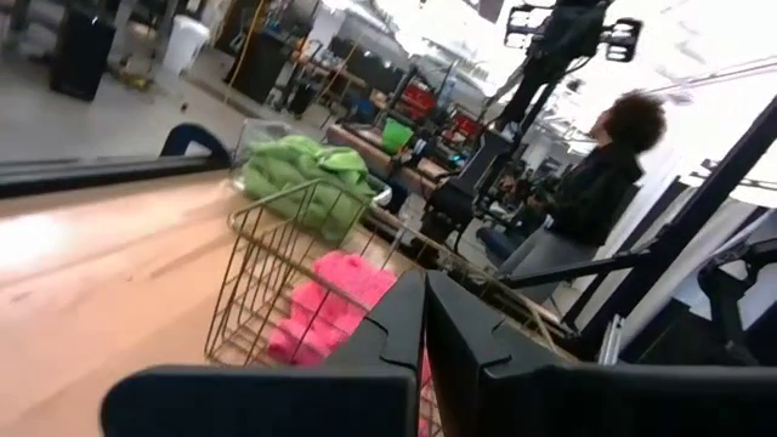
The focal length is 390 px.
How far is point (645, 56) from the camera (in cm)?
426.0
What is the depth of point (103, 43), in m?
2.60
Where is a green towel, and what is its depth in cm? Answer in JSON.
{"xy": [289, 162], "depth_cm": 60.0}
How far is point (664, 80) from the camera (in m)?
4.42
